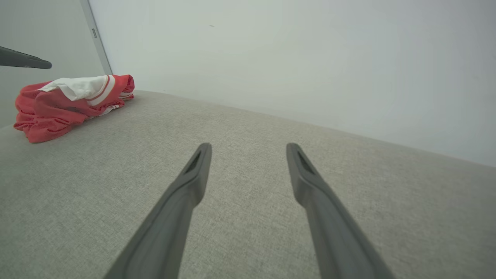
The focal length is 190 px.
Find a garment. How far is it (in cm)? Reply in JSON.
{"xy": [57, 103], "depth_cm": 29.9}
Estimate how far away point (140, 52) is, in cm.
70.8
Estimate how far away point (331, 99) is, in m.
0.463
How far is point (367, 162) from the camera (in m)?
0.244
